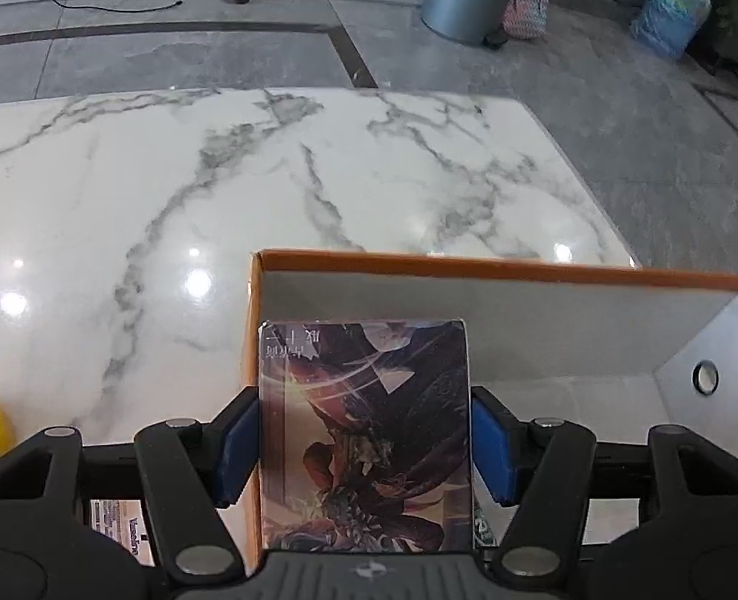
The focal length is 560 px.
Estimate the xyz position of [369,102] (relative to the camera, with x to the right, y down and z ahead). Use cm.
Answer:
(0.1, -18.5, 49.9)

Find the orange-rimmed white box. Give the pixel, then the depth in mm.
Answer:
[502,267], 244 mm

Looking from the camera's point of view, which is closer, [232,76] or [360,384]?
[360,384]

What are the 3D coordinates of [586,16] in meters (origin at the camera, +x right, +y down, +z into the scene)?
(0.968, -1.237, 2.082)

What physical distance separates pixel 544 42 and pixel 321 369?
1.943 meters

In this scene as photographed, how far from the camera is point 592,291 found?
268mm

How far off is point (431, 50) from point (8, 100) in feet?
3.709

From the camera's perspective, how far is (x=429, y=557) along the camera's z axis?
0.062m

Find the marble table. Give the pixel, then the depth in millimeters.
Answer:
(145, 217), 357 millimeters

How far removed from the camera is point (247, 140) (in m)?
0.427

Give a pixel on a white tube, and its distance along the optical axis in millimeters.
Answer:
[123, 522], 233 millimeters

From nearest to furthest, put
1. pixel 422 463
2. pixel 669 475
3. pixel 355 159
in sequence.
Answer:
pixel 669 475, pixel 422 463, pixel 355 159

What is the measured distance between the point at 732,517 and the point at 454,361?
0.299 ft

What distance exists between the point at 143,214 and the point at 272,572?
34.4 cm

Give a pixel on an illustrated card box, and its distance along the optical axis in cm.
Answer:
(364, 425), 14.1 cm

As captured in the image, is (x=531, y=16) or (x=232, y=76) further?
(x=531, y=16)

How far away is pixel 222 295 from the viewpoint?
1.104 feet

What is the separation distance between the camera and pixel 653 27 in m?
2.027

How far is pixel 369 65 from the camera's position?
4.399 ft

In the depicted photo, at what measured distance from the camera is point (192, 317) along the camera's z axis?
322 mm

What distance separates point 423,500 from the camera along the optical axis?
5.28 inches
